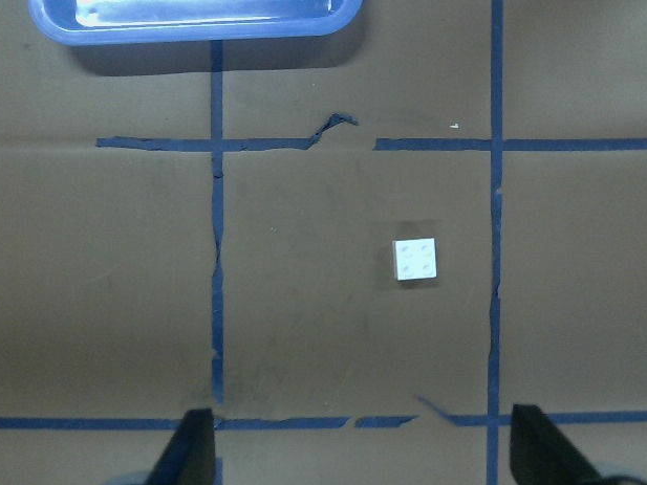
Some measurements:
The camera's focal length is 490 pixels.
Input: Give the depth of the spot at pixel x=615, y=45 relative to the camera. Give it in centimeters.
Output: 41 cm
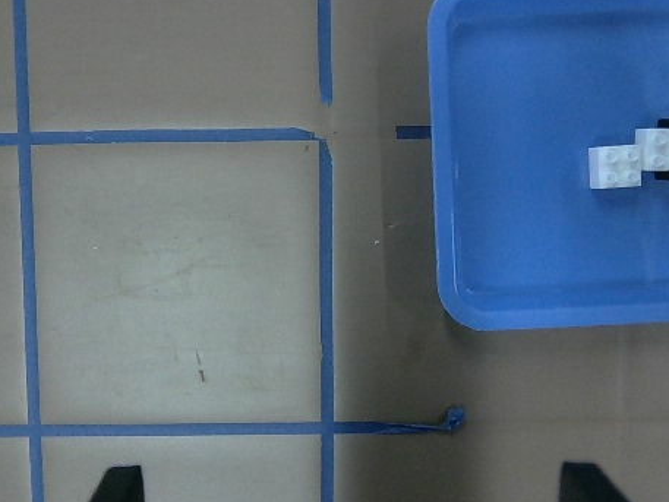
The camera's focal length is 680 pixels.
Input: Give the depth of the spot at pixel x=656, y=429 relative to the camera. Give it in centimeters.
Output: 57 cm
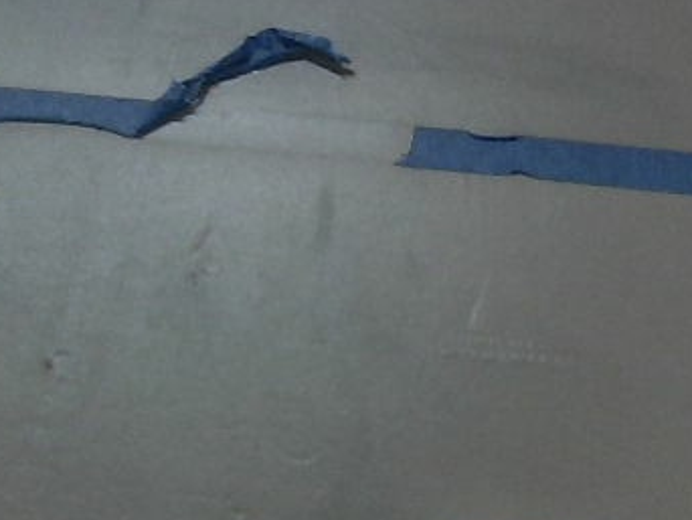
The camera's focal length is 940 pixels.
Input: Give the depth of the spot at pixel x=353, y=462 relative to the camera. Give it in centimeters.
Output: 18 cm
